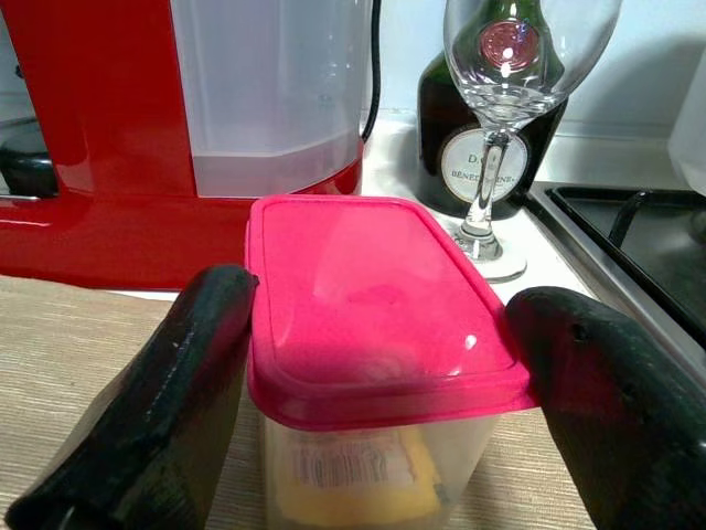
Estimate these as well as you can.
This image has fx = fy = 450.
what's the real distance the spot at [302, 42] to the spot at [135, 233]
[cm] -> 10.9 cm
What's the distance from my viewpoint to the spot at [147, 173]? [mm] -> 186 mm
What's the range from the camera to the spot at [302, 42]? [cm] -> 17.8 cm
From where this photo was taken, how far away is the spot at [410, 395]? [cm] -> 8.1 cm
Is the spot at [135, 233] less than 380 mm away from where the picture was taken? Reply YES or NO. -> YES
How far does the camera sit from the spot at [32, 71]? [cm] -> 17.0 cm
